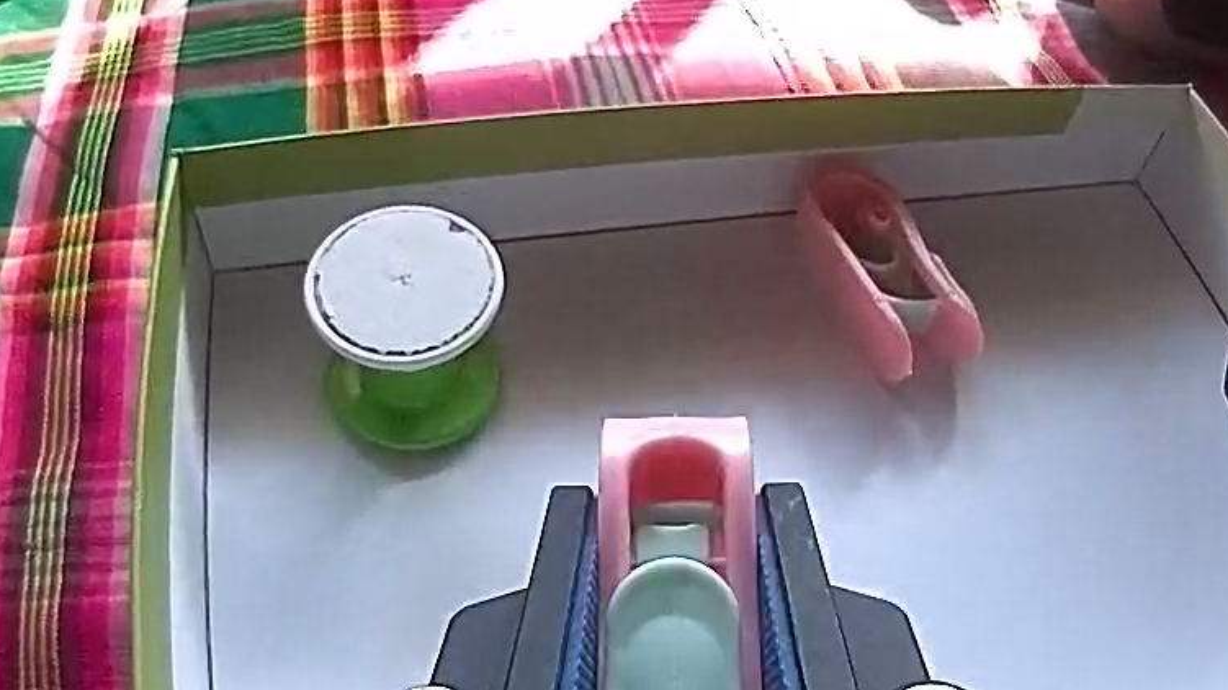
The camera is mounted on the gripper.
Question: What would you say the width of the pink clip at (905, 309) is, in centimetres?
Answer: roughly 2.3cm

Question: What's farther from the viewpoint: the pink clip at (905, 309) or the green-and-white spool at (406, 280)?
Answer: Looks like the pink clip.

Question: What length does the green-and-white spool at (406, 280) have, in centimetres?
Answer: Looks like 4.4cm.

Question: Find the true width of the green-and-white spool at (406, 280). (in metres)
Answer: My estimate is 0.029m.

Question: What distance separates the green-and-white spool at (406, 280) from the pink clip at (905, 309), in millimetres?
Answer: Around 99mm, point to point.

